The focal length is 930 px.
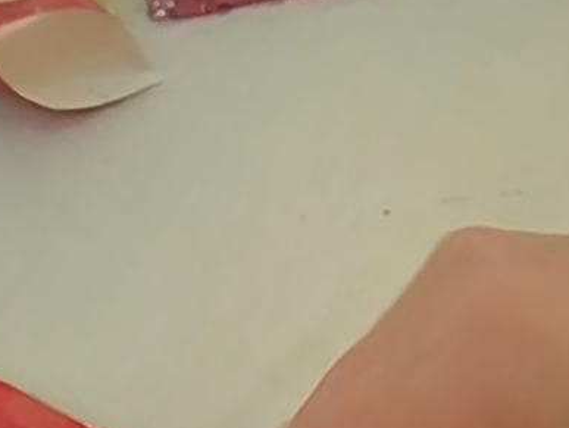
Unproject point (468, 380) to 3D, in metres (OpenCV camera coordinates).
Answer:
(0.029, 0.026, 0.148)

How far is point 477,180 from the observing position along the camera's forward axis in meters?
0.561

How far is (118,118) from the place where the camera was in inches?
25.70

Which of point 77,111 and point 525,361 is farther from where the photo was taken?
point 77,111

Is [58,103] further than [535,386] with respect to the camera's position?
Yes

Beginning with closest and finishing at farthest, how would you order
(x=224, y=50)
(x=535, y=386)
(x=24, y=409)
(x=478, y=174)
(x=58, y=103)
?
1. (x=535, y=386)
2. (x=24, y=409)
3. (x=478, y=174)
4. (x=58, y=103)
5. (x=224, y=50)

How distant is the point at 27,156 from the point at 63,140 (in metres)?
0.027

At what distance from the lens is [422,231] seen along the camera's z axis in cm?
54.1

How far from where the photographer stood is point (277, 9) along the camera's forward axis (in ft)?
2.368

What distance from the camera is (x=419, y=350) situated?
0.154 meters

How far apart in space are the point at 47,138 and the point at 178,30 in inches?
5.37

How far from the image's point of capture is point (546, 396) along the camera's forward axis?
0.145 metres

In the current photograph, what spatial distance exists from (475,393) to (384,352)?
0.019 metres

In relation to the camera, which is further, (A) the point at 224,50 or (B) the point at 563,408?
(A) the point at 224,50

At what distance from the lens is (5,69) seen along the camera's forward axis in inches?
23.61

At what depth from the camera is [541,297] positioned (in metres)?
0.148

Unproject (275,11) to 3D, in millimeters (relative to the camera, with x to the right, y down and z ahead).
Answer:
(-7, -157, 721)

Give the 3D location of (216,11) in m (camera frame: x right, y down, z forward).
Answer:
(-0.053, -0.160, 0.731)

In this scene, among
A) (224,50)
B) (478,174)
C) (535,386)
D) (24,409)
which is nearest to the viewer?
(535,386)

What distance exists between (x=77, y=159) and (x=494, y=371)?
20.24 inches

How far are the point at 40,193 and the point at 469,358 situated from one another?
50.0 centimetres

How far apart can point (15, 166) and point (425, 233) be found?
282mm

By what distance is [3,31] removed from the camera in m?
0.588
